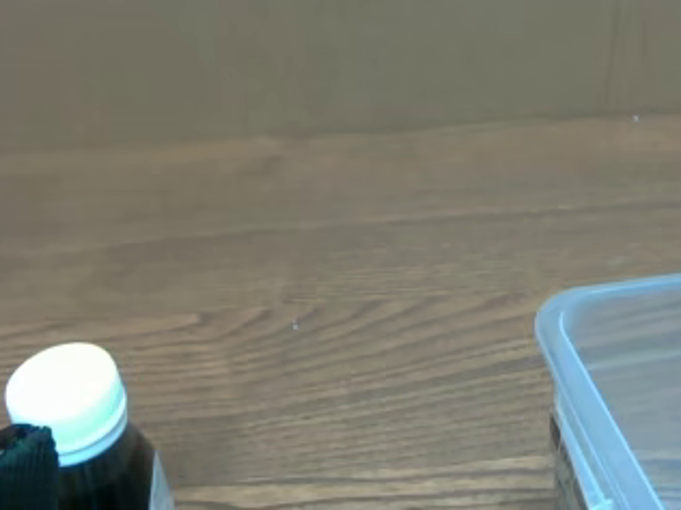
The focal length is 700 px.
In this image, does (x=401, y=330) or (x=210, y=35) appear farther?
(x=210, y=35)

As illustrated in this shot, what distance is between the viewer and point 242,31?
1.888 ft

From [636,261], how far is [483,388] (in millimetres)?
150

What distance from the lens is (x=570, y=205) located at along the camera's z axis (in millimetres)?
482

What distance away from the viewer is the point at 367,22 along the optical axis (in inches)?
22.45

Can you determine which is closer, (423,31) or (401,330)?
(401,330)

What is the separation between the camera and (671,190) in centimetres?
48.8

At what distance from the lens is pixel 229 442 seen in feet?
1.073

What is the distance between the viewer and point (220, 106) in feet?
2.011

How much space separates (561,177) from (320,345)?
0.249 m

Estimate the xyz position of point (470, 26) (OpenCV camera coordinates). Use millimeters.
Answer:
(110, -191, 570)

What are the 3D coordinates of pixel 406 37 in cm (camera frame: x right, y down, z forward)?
(5.6, -18.3, 57.7)

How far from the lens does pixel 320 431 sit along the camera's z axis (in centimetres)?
32.8

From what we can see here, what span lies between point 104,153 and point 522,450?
0.457 metres

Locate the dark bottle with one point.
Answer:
(95, 476)

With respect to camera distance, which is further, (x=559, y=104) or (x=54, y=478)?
(x=559, y=104)

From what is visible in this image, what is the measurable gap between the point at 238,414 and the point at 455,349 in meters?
0.115

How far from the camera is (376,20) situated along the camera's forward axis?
0.569m
